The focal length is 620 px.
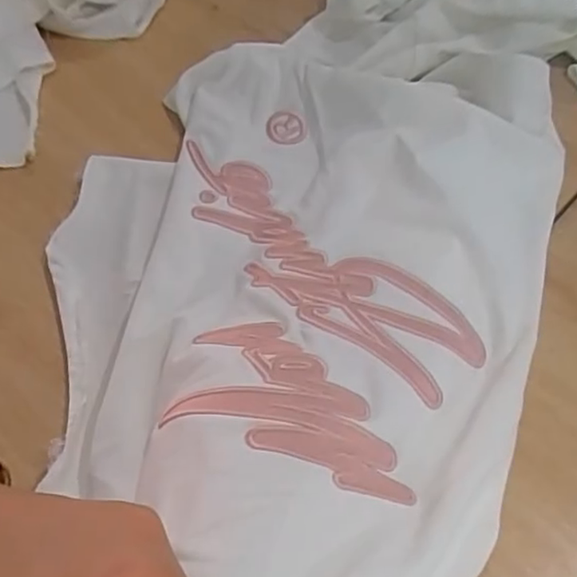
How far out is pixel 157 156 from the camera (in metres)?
0.541

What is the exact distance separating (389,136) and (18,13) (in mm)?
365

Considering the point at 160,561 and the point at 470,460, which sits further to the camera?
the point at 470,460

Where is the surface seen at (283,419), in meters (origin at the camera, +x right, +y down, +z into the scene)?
(-0.003, 0.075, 0.349)

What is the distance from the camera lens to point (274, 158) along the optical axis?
1.781 feet

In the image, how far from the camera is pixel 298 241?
479 millimetres

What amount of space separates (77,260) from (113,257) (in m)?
0.027

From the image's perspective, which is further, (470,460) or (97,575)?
(470,460)

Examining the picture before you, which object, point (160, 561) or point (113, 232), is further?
point (113, 232)

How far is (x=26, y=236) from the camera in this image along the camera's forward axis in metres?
0.494

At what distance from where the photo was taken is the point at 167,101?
1.909ft

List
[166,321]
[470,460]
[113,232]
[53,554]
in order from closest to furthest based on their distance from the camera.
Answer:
1. [53,554]
2. [470,460]
3. [166,321]
4. [113,232]

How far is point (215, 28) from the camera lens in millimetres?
678

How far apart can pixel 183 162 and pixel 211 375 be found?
8.76 inches

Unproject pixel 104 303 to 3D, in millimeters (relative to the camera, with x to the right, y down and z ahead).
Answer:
(-135, 13, 459)

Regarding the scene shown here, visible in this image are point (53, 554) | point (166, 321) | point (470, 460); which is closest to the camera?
point (53, 554)

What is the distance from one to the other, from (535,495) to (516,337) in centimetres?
10.5

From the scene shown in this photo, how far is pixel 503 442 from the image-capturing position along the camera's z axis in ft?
1.216

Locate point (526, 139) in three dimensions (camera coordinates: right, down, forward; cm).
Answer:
(19.4, -12.0, 50.8)

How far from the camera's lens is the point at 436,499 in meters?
0.340

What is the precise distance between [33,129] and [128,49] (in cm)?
14.1

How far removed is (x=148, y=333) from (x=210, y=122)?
216 mm

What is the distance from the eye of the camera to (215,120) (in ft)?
1.822
